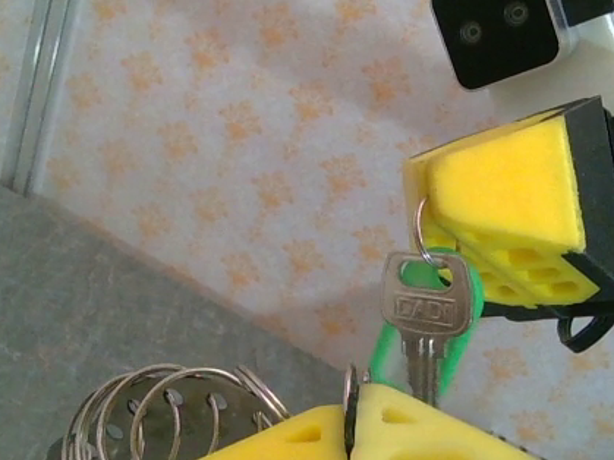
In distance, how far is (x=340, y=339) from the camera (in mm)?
769

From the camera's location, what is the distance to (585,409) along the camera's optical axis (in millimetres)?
690

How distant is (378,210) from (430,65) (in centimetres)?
18.0

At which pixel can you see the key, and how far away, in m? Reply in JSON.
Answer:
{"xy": [427, 301], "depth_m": 0.125}

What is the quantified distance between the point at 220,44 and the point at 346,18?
0.157 metres

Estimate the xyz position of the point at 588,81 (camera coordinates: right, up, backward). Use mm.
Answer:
(101, 53, -198)

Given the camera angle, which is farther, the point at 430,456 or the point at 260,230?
the point at 260,230

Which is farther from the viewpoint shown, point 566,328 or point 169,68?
point 169,68

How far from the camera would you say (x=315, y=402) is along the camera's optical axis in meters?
0.668

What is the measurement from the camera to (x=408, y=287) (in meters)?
0.128

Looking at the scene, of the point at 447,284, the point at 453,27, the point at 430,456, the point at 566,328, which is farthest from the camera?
the point at 566,328

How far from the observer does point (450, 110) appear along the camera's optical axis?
0.625 meters

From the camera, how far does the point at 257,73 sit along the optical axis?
0.681m

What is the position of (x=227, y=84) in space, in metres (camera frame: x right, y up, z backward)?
(-0.095, 0.176, -0.697)

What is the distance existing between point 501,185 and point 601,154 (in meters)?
0.040

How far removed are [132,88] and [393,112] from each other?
336 millimetres

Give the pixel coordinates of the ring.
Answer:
[142,441]

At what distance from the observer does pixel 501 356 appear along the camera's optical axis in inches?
27.64

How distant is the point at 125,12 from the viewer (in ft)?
2.316
